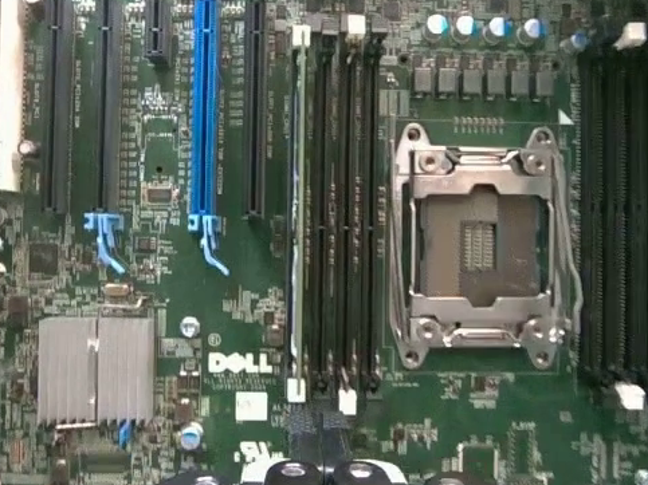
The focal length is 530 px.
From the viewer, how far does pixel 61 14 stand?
0.204 metres

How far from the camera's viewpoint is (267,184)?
0.724 ft

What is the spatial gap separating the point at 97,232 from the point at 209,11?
10.2cm

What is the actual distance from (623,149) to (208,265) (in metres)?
0.185

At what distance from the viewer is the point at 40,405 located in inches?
7.91

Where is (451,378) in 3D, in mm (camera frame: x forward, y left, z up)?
(228, -54, -57)

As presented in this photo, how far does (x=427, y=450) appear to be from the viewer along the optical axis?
227 mm

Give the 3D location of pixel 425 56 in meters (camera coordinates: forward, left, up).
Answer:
(0.227, -0.043, 0.079)

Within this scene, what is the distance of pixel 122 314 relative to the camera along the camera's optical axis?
0.704 feet

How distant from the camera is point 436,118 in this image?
22.7 cm

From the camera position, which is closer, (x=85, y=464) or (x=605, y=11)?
(x=85, y=464)

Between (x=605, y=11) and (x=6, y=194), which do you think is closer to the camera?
(x=6, y=194)

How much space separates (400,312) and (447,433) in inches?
2.21

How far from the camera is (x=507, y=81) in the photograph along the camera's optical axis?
0.229 meters

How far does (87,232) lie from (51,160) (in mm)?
32

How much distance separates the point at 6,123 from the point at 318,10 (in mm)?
137

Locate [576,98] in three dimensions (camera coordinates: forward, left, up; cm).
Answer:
(23.3, -10.9, 6.2)

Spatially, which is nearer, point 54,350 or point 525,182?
point 54,350

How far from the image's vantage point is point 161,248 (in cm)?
21.6

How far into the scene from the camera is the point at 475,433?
22.9cm

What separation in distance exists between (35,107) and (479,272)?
19.8 cm
